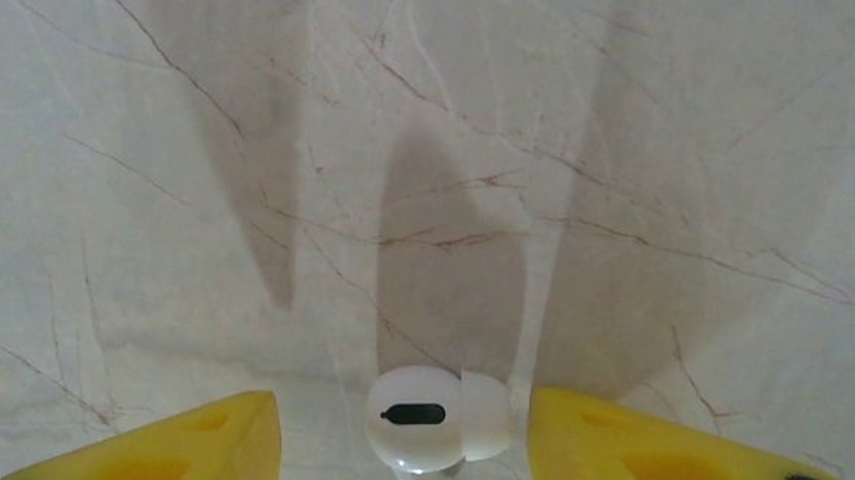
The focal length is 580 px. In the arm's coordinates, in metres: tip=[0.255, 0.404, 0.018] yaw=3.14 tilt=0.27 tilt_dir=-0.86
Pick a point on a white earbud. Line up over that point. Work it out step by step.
White earbud: pixel (434, 420)
Going straight down, the gripper lands at: (401, 420)
Error right in the image ≈ 0.006 m
Error up in the image ≈ 0.004 m
Image right, in the arm's axes = (cos(yaw), sin(yaw)) = (cos(3.14), sin(3.14)) = (-1.000, 0.002)
Image up, in the arm's axes = (-sin(yaw), cos(yaw)) = (-0.002, -1.000)
Move = error right × image right + error up × image up = 0.006 × (-1.000, 0.002) + 0.004 × (-0.002, -1.000) = (-0.006, -0.004) m
Target = tip + move = (0.255, 0.404) + (-0.006, -0.004) = (0.249, 0.400) m
Length of the move = √((-0.006)² + (-0.004)²) = 0.007 m
Lined up before moving (within 0.02 m)? 0.007 < 0.02, so yes
